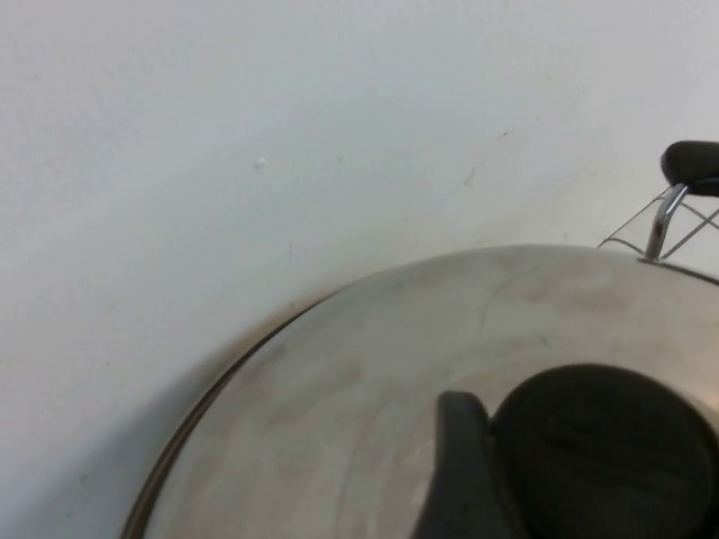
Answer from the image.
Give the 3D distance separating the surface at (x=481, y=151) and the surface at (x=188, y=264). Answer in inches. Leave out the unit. 5
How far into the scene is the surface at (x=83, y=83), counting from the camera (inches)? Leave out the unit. 7
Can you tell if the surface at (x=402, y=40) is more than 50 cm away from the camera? nope
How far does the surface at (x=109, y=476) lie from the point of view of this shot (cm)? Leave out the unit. 26
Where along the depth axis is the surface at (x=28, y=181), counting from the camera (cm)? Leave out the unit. 18
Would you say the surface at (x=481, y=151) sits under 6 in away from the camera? nope
